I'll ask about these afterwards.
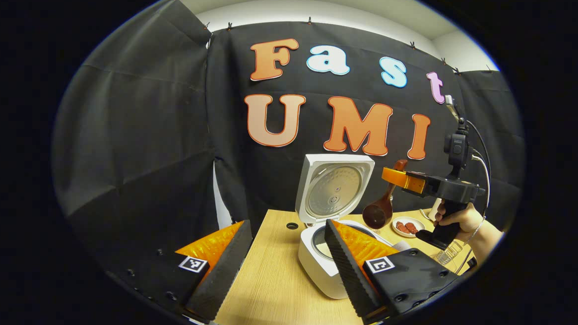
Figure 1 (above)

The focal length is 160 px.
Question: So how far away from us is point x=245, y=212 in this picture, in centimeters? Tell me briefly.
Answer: Roughly 105.2 cm from the viewpoint.

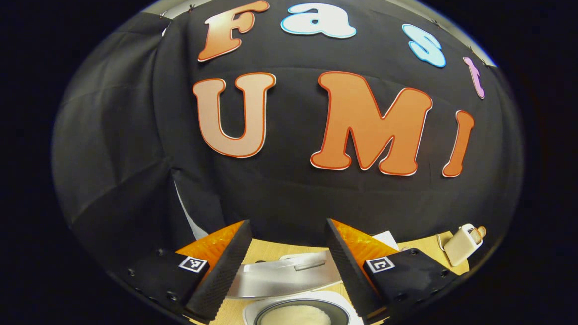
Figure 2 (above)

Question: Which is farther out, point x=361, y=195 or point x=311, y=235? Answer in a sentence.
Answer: Point x=311, y=235 is further.

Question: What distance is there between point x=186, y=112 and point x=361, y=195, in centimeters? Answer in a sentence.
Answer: I'd say 76.6 cm.

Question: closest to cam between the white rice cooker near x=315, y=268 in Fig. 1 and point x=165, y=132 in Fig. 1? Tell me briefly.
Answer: Closer: the white rice cooker near x=315, y=268 in Fig. 1

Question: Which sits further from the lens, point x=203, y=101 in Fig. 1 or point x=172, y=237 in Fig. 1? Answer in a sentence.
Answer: Point x=203, y=101 in Fig. 1, it's more distant.

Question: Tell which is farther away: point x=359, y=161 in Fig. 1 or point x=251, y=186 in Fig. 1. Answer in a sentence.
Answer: The farther one is point x=251, y=186 in Fig. 1.

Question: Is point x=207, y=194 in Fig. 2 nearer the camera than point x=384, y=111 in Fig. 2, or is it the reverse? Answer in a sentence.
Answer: That's point x=384, y=111 in Fig. 2.

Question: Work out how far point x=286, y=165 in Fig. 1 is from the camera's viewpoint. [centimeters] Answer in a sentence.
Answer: It's 86.5 cm away.

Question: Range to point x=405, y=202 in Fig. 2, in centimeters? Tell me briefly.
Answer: Roughly 45.7 cm from the viewpoint.

